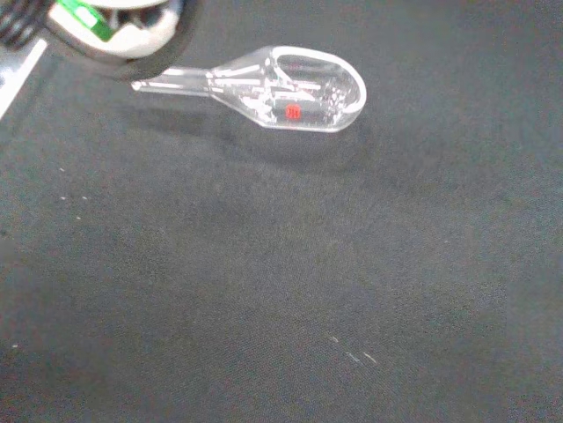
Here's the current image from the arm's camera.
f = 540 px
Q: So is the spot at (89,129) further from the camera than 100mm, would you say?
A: Yes
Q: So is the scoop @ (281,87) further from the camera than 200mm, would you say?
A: Yes
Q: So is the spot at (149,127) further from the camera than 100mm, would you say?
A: Yes
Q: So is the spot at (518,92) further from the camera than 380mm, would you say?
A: No
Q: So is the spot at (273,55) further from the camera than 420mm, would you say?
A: No
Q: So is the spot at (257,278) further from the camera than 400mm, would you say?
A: No
